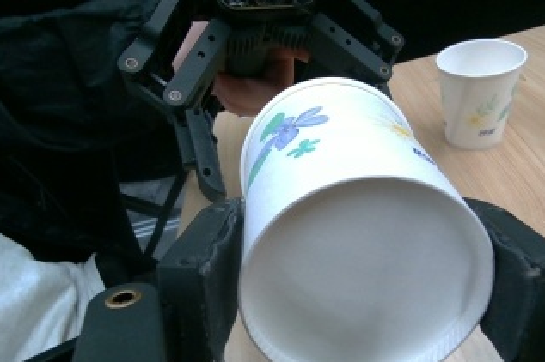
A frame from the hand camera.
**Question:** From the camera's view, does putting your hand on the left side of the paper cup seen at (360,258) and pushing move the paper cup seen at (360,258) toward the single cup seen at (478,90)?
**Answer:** yes

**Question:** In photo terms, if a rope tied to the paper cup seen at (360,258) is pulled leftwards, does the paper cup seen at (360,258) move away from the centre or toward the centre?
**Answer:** toward the centre

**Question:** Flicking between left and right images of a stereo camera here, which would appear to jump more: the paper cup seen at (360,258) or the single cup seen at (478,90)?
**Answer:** the paper cup

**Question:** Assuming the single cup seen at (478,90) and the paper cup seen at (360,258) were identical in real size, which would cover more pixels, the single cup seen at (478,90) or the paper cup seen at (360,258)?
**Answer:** the paper cup

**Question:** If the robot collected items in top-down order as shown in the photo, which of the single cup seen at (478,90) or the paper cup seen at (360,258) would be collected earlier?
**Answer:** the single cup

